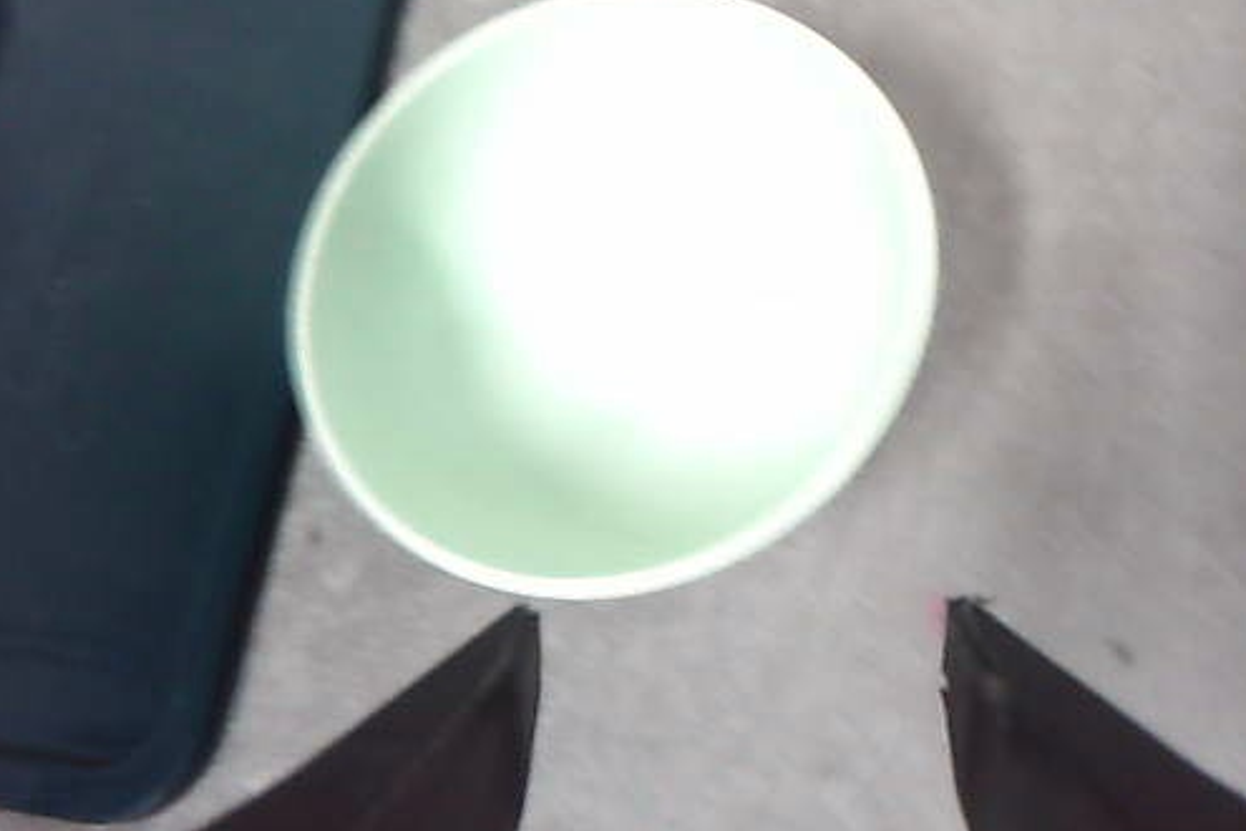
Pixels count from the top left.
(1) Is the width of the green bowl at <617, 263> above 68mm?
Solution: yes
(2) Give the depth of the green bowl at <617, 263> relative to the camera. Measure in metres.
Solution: 0.302m
